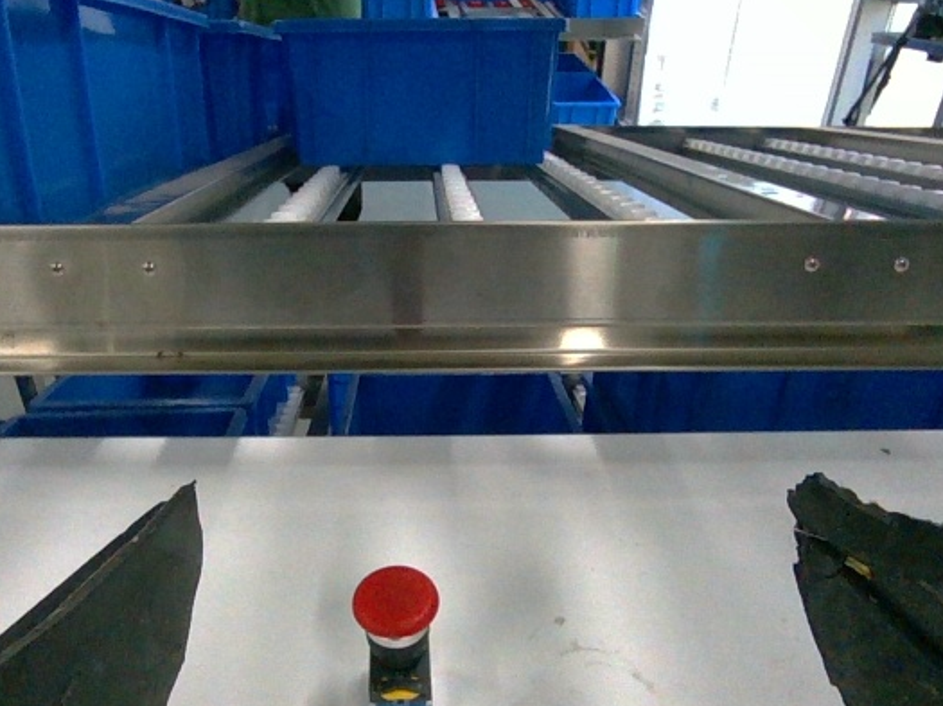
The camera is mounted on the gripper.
**Ignore everything else; how wide is the red cap at pixel <397, 599>?**
0.036 m

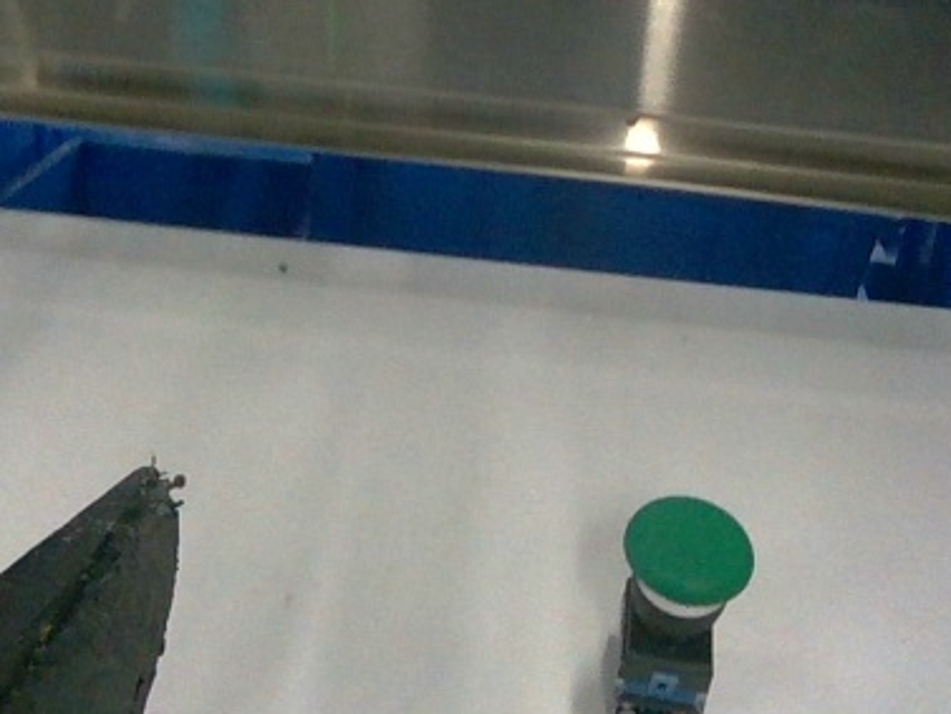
**Ignore everything else; how wide is the green button at pixel <689, 548>?**
0.037 m

